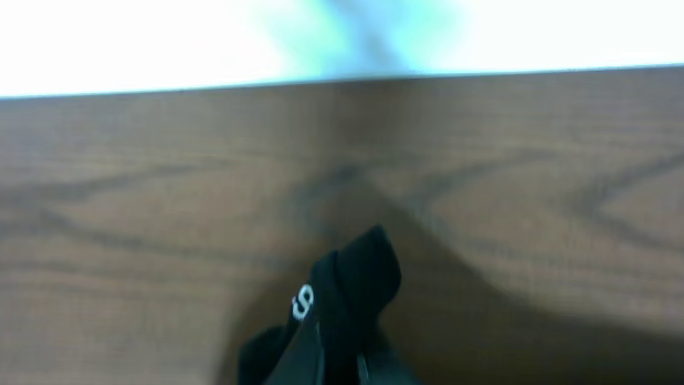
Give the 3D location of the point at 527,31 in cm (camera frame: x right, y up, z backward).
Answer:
(11.7, 10.1, -22.4)

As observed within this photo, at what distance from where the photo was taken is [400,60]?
25.5cm

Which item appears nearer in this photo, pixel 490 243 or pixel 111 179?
pixel 490 243

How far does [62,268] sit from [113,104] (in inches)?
5.20

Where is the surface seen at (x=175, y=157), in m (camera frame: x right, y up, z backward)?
(-0.127, 0.027, -0.273)

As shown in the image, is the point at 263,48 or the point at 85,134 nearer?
the point at 263,48

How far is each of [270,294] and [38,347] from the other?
166 mm

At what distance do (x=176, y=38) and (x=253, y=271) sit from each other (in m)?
0.163

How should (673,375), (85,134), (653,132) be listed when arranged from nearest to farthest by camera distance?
(673,375)
(653,132)
(85,134)

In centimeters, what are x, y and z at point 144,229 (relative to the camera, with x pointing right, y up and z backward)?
(-14.4, -2.7, -26.0)

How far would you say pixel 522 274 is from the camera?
0.230 m

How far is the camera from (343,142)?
0.265 meters

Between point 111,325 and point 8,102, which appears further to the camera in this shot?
point 8,102

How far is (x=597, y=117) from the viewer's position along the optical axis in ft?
0.829

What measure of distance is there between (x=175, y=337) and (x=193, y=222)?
0.257ft

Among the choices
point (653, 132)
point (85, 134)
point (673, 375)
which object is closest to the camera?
point (673, 375)

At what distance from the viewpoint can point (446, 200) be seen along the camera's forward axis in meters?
0.247

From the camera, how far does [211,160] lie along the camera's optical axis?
269 millimetres

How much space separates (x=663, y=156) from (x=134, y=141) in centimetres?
38.4

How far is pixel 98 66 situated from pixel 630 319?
40.2 cm

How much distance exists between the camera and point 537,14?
0.211 m

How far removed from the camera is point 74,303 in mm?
250

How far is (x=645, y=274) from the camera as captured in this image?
0.224m
